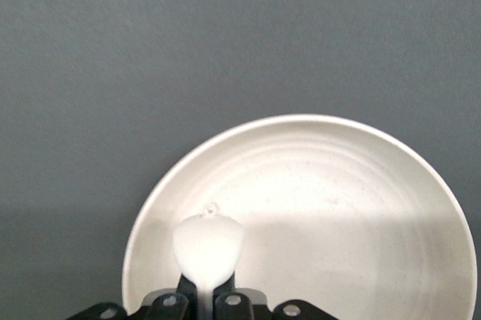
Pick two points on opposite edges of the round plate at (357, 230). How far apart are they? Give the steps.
Actual size ≈ 18.1 cm
Edge pixels: (149, 197), (475, 262)
Size in pixels = sqrt((475 - 149)^2 + (262 - 197)^2) = 332 px
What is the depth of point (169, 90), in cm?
21.3
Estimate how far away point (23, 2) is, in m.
0.205
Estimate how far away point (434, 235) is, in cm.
20.4
